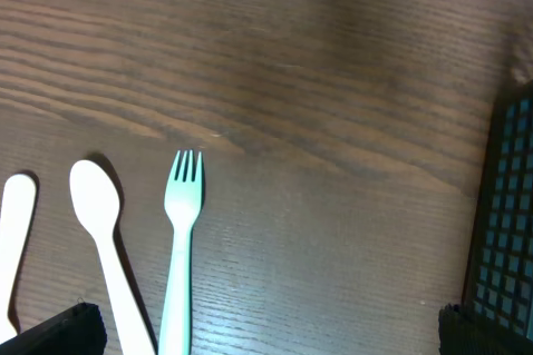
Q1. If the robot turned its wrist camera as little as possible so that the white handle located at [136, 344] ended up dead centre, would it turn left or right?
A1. left

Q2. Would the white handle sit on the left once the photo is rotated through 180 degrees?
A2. no

